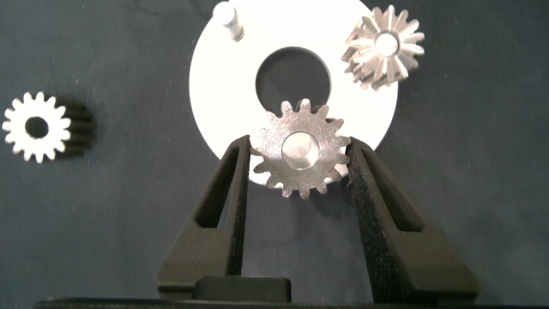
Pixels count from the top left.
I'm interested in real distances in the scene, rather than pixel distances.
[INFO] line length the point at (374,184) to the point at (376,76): 8 centimetres
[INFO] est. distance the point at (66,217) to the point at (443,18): 30 centimetres
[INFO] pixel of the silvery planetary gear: (298,150)
